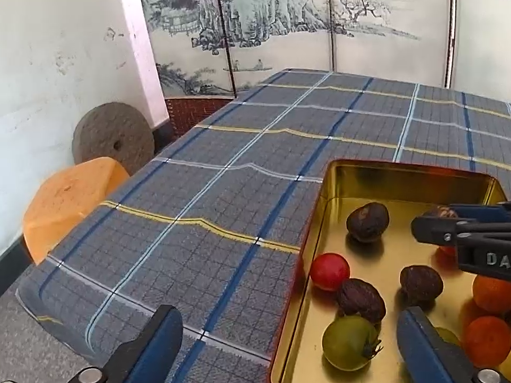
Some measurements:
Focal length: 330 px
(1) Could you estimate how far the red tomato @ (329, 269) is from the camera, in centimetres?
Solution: 24.2 cm
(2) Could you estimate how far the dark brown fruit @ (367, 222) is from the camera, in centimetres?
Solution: 28.2 cm
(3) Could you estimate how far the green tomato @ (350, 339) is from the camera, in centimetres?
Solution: 19.2 cm
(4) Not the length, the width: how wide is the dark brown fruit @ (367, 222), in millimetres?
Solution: 40 mm
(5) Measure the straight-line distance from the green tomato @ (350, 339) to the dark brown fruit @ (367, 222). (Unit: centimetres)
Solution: 12.0 cm
